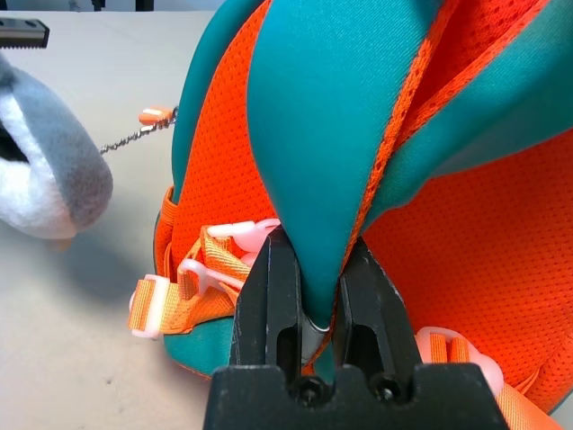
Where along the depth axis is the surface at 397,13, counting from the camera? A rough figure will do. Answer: 0.07m
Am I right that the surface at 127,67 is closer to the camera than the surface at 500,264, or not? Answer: nope
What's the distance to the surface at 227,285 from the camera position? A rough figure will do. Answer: 0.14m
